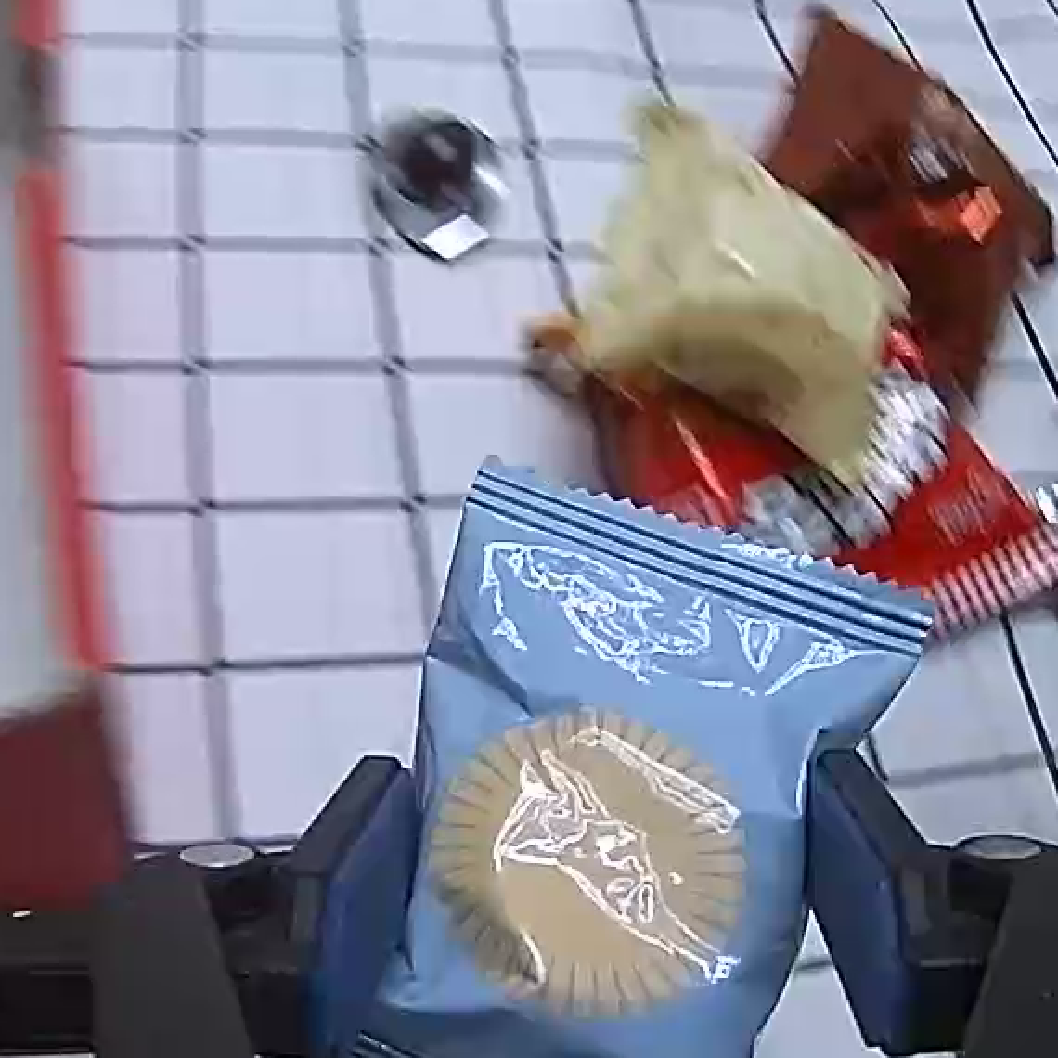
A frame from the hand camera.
**To bring the brown packet located at (901, 182) to the middle of the view, should the image content be dragged right or left?**
left

**An arm moving in from the image's left side grabs the first object it reaches horizontally. Which is it, the blue cookie packet located at (607, 817) or the red packet located at (921, 496)?**
the blue cookie packet

**As the camera sees it, on which side, right or left, is the cream packet located at (737, 307) free to be touched without a sideways swipe also catching the red packet located at (921, 496)?**
left

**To list the brown packet located at (901, 182) after the cream packet located at (737, 307) when naming things across the image from one edge to the other, which edge, right or left, do you begin at?**
left

**If a point cloud filter discards everything nearer than a cutoff distance, which of the blue cookie packet located at (607, 817) or the cream packet located at (737, 307) could survive while the other is cut?**
the cream packet

